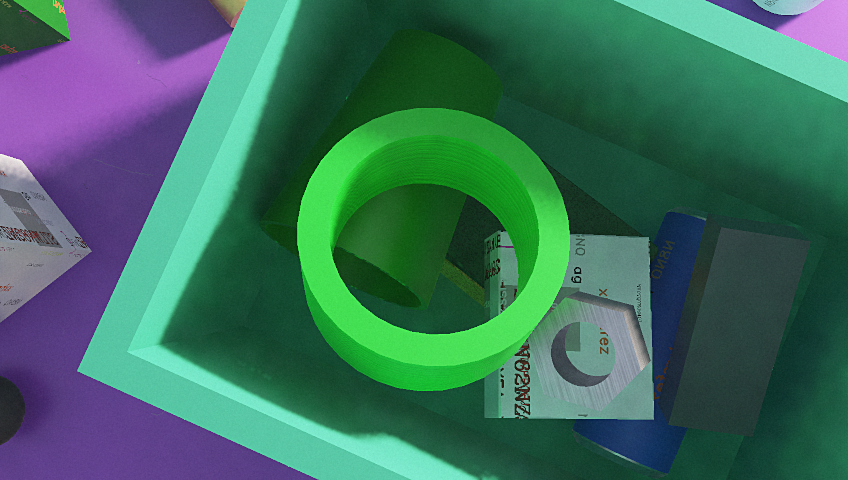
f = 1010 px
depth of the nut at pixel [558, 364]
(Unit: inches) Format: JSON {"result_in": 15.2}
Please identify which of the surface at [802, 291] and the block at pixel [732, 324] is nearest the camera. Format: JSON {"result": "block at pixel [732, 324]"}
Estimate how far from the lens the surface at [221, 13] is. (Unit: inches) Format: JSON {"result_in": 21.5}
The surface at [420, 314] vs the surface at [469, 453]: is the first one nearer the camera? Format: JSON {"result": false}
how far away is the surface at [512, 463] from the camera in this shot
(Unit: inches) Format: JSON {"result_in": 19.0}
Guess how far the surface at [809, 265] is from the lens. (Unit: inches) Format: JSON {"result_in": 21.8}
